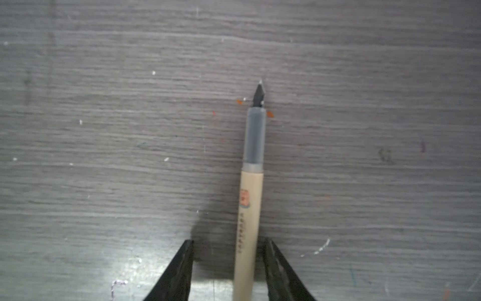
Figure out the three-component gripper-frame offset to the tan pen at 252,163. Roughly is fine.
Right: 0 inches, up: 2 inches, forward: 0 inches.

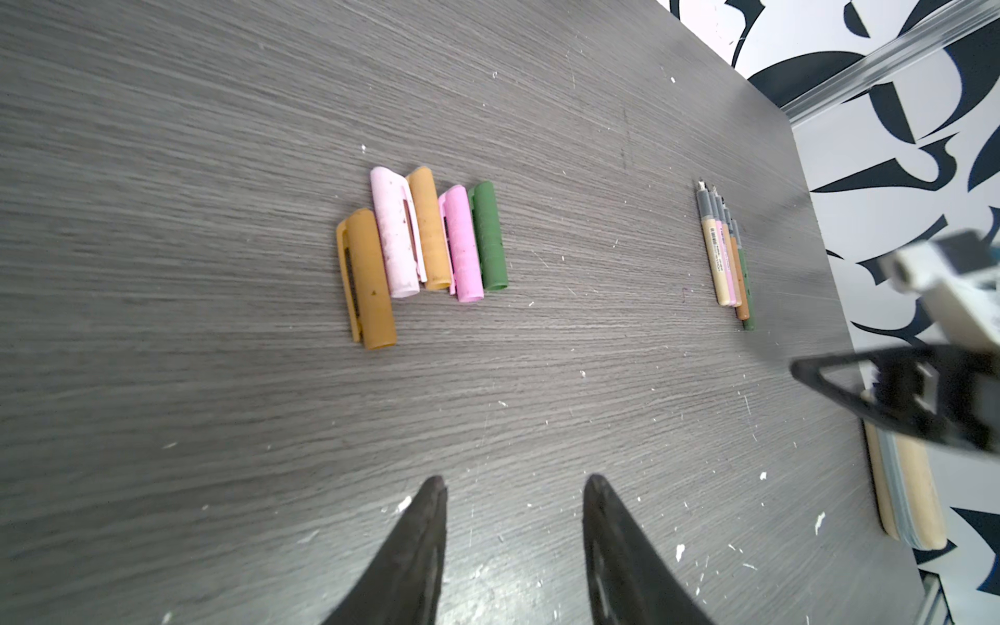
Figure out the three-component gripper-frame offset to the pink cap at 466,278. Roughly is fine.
Left: 1 inch, up: 1 inch, forward: 4 inches.

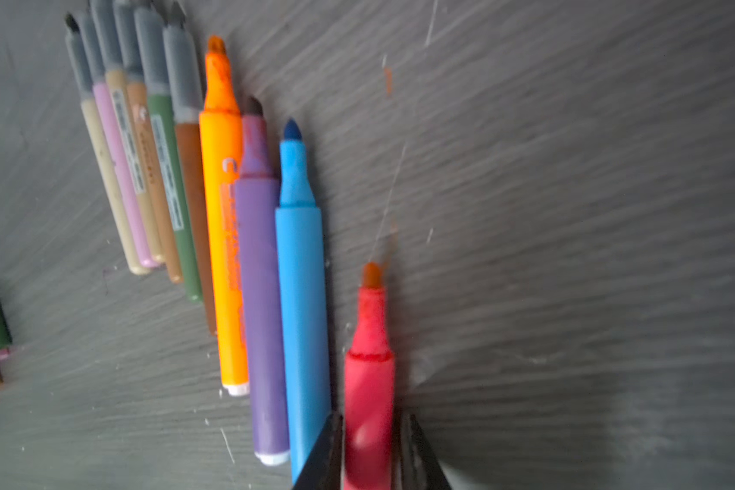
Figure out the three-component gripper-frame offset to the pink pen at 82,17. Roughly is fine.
Left: 5 inches, up: 5 inches, forward: 4 inches.

